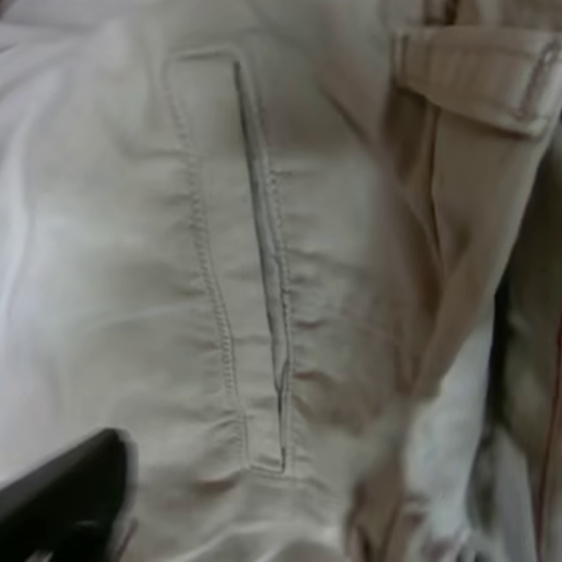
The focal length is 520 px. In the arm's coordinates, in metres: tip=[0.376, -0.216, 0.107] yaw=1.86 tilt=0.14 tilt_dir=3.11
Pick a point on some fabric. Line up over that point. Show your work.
Fabric: at (199, 196)
Going straight down, the gripper lands at: (329, 272)
Error right in the image ≈ -0.048 m
Error up in the image ≈ 0.029 m
Image right, in the arm's axes = (cos(yaw), sin(yaw)) = (cos(1.86), sin(1.86)) = (-0.285, 0.958)
Image up, in the arm's axes = (-sin(yaw), cos(yaw)) = (-0.958, -0.285)
Move = error right × image right + error up × image up = -0.048 × (-0.285, 0.958) + 0.029 × (-0.958, -0.285) = (-0.014, -0.054) m
New position = tip + move = (0.376, -0.216) + (-0.014, -0.054) = (0.362, -0.270) m
Distance to move = √((-0.014)² + (-0.054)²) = 0.056 m
Lined up to begin with (within 0.02 m)? 0.056 ≥ 0.02, so no
